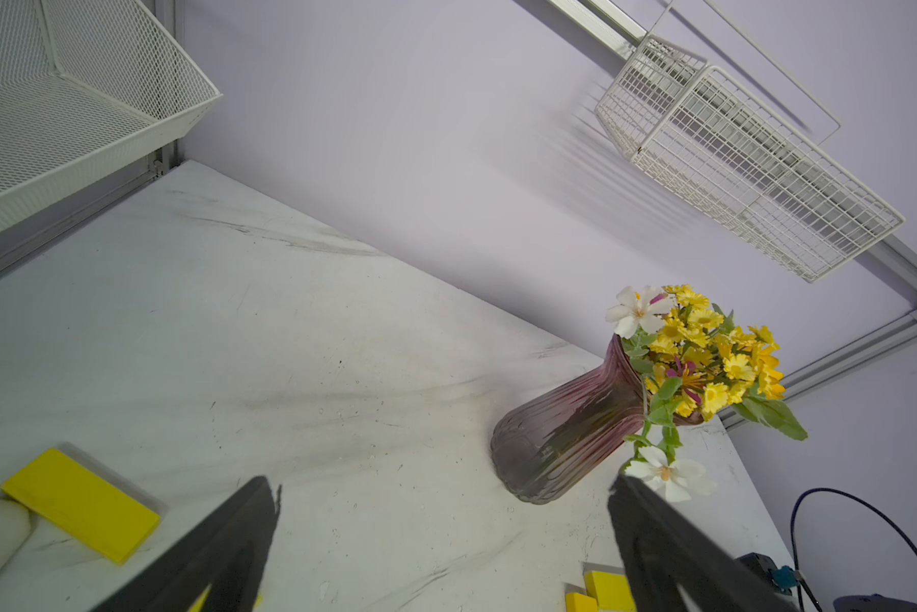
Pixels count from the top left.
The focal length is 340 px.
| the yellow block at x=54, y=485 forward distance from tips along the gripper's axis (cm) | 9.8 |
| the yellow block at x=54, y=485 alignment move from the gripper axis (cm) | left by 27.6 / down by 12.8 |
